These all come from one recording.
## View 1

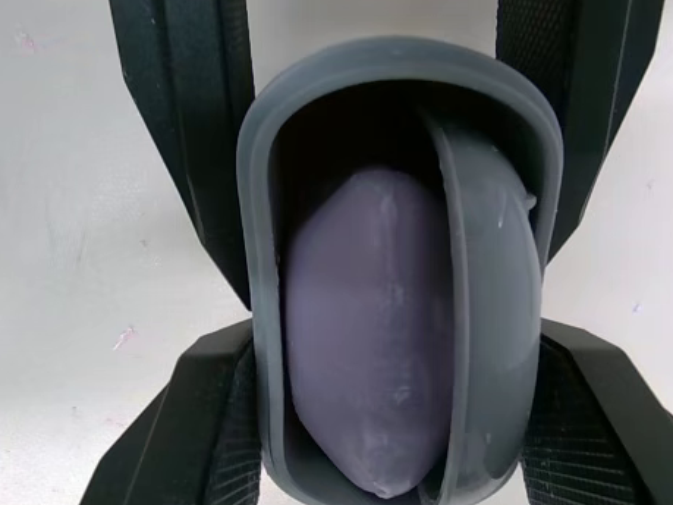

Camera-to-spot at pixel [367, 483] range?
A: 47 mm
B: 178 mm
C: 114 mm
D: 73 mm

D

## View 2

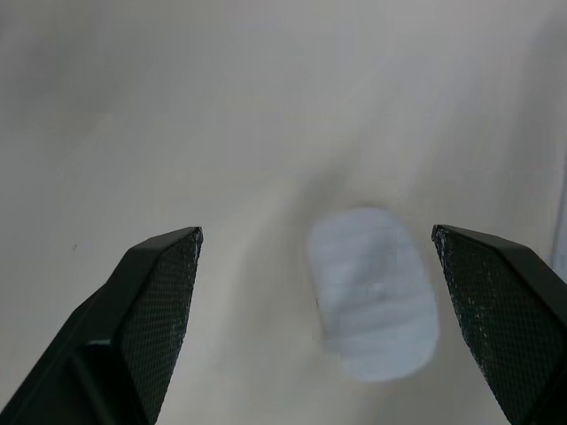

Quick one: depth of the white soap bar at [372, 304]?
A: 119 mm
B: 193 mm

A

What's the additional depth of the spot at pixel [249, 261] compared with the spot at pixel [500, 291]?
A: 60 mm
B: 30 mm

A

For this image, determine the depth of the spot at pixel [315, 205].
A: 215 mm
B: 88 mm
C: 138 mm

C

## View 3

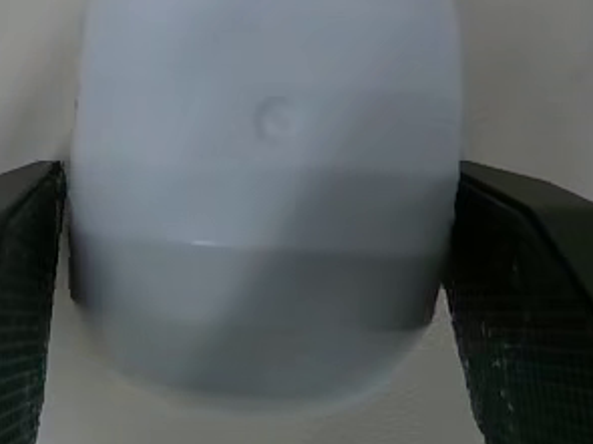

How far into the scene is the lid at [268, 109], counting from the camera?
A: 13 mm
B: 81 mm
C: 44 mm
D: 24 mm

B

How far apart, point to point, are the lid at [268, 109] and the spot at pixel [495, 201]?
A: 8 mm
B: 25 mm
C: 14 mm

B

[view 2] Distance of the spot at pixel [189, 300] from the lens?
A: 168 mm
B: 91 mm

B

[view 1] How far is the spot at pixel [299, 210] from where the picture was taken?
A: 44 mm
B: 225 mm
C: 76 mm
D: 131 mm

C

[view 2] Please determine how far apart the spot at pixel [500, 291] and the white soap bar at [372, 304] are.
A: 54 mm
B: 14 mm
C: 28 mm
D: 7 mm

A

